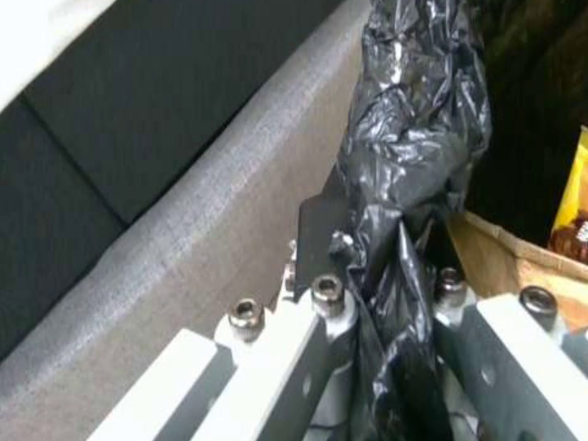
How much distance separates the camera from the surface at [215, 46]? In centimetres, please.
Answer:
31.0cm
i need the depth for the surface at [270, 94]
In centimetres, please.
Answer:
36.9cm
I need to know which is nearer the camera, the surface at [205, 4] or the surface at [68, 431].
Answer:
the surface at [205, 4]
